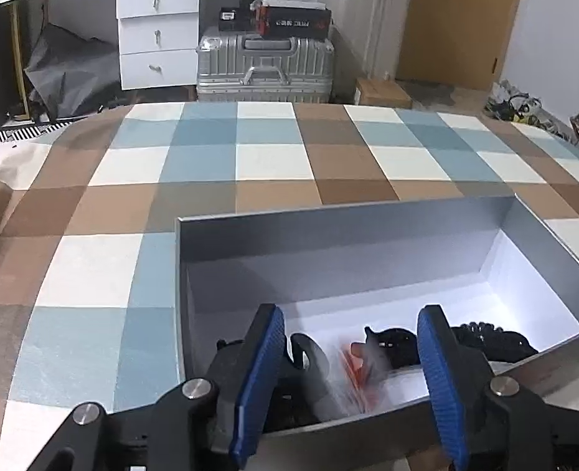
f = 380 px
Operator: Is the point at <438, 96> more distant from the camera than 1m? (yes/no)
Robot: Yes.
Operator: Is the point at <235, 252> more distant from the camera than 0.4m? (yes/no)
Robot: No.
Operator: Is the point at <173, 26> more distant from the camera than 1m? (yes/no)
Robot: Yes.
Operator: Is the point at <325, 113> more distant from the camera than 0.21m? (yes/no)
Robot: Yes.
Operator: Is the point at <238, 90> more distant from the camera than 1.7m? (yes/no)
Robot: No.
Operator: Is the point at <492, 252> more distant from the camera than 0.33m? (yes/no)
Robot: No.
